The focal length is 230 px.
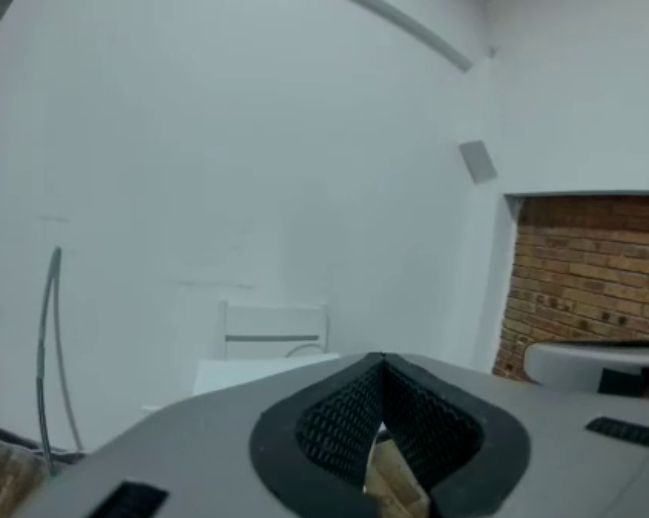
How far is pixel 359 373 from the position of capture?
3.56 inches

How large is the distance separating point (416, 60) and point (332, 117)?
549mm

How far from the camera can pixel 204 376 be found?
1.977 feet

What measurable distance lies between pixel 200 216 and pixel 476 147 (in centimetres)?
114.5

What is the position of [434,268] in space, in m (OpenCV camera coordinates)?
(0.495, 0.051, 0.967)

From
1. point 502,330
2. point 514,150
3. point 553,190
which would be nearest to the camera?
point 553,190

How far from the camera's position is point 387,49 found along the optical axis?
73.3cm

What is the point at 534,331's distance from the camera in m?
0.81

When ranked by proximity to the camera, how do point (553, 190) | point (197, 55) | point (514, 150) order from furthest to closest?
point (514, 150) > point (553, 190) > point (197, 55)

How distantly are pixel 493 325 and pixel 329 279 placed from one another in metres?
0.90

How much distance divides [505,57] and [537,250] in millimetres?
1117

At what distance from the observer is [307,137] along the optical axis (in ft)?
2.37

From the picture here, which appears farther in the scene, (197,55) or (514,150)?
(514,150)

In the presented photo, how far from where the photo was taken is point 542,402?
48 mm

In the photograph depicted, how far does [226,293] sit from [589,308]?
1411 millimetres

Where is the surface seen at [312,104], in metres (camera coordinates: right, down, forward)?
(-0.062, -0.521, 0.705)

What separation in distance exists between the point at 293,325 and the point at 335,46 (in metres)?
1.03

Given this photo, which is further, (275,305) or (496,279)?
(496,279)

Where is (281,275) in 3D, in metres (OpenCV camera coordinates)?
(-0.141, 0.053, 0.772)

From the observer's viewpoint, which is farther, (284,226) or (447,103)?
(447,103)

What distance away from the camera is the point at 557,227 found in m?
0.72

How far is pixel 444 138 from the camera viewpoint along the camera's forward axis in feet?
2.90

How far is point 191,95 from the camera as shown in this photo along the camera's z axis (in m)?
0.59
